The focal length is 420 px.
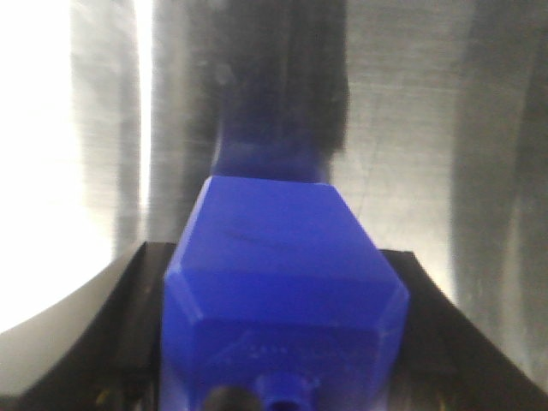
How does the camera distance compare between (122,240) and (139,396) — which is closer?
(139,396)

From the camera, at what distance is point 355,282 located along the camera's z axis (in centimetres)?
7.5

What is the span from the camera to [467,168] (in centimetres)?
15.5

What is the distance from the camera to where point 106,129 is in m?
0.147

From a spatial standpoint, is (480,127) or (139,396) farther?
(480,127)

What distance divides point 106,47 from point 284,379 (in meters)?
0.116

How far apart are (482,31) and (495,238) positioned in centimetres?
7.7

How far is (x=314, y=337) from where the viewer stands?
7.1 centimetres

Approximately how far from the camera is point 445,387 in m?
0.073

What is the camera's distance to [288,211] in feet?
0.354

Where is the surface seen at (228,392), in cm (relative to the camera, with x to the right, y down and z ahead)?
(-0.5, 3.0, 6.2)

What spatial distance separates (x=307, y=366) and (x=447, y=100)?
0.372 ft

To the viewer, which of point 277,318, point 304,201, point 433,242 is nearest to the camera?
point 277,318

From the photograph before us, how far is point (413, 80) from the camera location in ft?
0.482

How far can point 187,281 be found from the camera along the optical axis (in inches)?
2.84

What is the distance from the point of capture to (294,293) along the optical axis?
0.239 feet

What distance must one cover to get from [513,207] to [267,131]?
0.320 feet

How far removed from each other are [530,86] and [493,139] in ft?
0.075

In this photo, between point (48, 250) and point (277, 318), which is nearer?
point (277, 318)

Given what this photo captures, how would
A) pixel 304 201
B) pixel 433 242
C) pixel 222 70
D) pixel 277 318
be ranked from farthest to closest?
pixel 433 242 > pixel 222 70 > pixel 304 201 > pixel 277 318

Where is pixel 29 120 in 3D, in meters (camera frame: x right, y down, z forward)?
(-0.079, -0.022, 0.143)

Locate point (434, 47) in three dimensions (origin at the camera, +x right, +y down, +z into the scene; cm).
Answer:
(5.7, -4.7, 14.4)

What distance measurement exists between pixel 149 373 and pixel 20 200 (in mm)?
104
